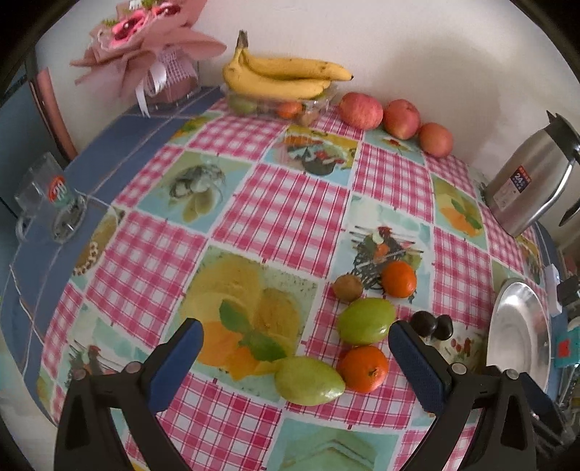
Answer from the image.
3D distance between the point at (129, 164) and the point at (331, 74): 35.8 centimetres
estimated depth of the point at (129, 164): 26.0 centimetres
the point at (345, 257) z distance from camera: 22.1 centimetres
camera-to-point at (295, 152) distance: 28.3 centimetres
